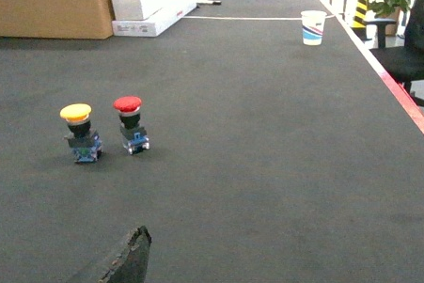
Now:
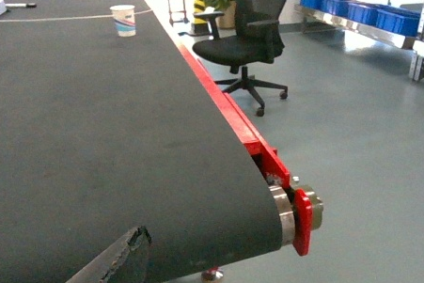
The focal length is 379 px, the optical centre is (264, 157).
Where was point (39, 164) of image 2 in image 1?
[237, 210]
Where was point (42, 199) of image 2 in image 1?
[246, 272]
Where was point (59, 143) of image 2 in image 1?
[257, 182]
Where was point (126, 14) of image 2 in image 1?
[316, 21]
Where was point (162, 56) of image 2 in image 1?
[356, 76]
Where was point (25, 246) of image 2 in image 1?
out of view
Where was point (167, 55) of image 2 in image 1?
[362, 74]
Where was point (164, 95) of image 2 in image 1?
[370, 131]
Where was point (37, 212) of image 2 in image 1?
out of view
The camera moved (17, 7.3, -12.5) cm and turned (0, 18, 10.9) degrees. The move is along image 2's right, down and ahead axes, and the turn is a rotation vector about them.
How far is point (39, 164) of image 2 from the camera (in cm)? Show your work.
Match in image 1: (237, 210)
Lens distortion: small
With the camera's turn undone = (237, 210) rotated by (0, -18, -10.9) degrees = (123, 230)
Parallax in x = 123 − 39 = 84 px
Pixels from centre = 123 − 264 = -141 px
Depth = (focal length × move right − pixels from centre × move ahead) / parallax = (379 × 17 − (-141) × (-12.5)) / 84 = (6443 − 1762.5) / 84 = 4680.5 / 84 = 55.7 cm
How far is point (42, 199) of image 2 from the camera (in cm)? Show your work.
Match in image 1: (246, 272)
Lens distortion: small
With the camera's turn undone = (246, 272) rotated by (0, -18, -10.9) degrees = (146, 292)
Parallax in x = 146 − 42 = 104 px
Pixels from centre = 146 − 264 = -118 px
Depth = (focal length × move right − pixels from centre × move ahead) / parallax = (379 × 17 − (-118) × (-12.5)) / 104 = (6443 − 1475) / 104 = 4968 / 104 = 47.8 cm
